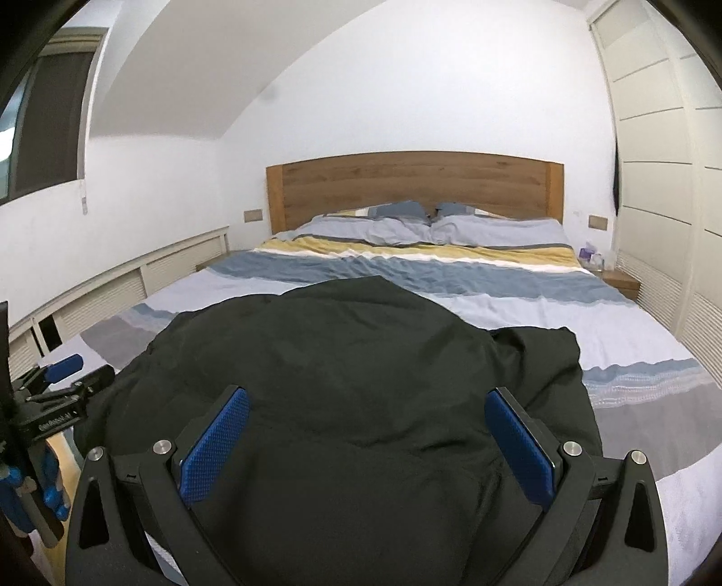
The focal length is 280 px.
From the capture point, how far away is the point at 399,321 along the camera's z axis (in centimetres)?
22.9

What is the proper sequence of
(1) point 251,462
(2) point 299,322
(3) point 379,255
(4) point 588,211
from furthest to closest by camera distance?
(4) point 588,211, (3) point 379,255, (2) point 299,322, (1) point 251,462

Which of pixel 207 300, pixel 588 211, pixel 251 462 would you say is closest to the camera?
pixel 251 462

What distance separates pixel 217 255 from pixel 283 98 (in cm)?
124.0

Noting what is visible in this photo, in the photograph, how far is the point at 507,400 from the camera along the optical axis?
0.293ft

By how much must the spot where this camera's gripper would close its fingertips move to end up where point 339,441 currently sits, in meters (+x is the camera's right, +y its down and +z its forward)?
(-0.017, 0.038, 0.012)

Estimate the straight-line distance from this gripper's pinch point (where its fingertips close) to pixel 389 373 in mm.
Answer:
53

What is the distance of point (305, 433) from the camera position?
0.146 m

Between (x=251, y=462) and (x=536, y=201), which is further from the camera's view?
(x=536, y=201)

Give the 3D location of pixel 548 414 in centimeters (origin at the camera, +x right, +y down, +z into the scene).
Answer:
(14.7, 8.7, 18.0)

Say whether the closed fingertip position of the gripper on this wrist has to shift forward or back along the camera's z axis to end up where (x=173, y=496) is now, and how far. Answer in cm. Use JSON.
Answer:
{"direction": "back", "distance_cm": 8.7}

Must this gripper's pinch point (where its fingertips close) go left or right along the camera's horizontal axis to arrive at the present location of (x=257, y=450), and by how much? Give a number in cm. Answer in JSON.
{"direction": "left", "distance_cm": 6.4}

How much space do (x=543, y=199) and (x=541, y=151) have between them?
0.968ft

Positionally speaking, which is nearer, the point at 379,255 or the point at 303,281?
the point at 303,281

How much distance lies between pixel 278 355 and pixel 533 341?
0.228 metres

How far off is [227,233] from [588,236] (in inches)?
100.74

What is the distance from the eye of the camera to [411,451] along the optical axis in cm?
13.8

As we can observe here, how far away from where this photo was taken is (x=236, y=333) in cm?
22.1

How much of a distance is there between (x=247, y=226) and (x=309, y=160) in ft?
2.261

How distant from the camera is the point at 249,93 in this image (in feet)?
4.455

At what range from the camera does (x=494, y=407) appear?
94 mm

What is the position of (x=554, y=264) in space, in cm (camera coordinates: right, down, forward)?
(73.3, -16.9, 90.7)

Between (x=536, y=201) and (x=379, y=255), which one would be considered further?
(x=536, y=201)

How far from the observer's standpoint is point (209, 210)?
169.2cm

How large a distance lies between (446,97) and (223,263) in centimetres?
148.4

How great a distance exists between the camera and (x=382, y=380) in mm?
175

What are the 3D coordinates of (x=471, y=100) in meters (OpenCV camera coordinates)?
(0.595, -1.192, 1.193)
